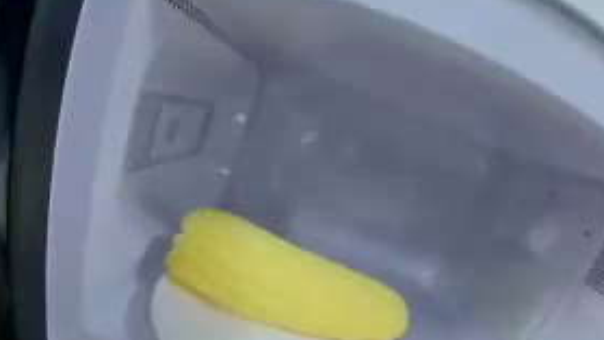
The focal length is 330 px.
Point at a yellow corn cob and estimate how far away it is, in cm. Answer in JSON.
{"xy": [250, 271], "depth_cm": 16.0}
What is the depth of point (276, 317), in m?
0.161
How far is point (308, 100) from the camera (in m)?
0.332
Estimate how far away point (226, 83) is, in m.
0.271
